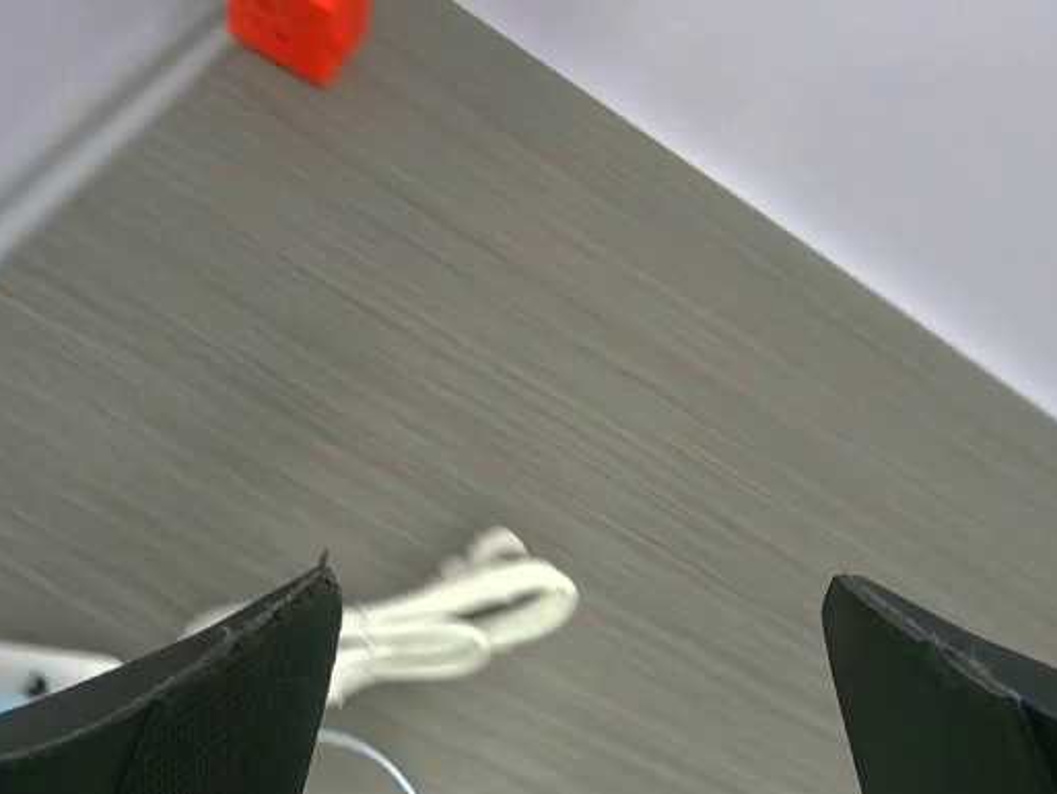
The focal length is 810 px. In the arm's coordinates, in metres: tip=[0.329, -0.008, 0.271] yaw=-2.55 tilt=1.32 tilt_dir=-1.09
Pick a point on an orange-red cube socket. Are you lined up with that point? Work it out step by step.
Orange-red cube socket: pixel (310, 40)
Where the gripper would land if lowered straight down: (367, 752)
Error right in the image ≈ -0.082 m
Error up in the image ≈ 0.371 m
Image right, in the arm's axes = (cos(yaw), sin(yaw)) = (cos(-2.55), sin(-2.55)) = (-0.830, -0.558)
Image up, in the arm's axes = (-sin(yaw), cos(yaw)) = (0.558, -0.830)
Move = error right × image right + error up × image up = -0.082 × (-0.830, -0.558) + 0.371 × (0.558, -0.830) = (0.275, -0.262) m
Target = tip + move = (0.329, -0.008) + (0.275, -0.262) = (0.604, -0.270) m
Distance to move = √(0.275² + (-0.262)²) = 0.380 m
Lined up (within 0.02 m)? 0.380 ≥ 0.02, so no
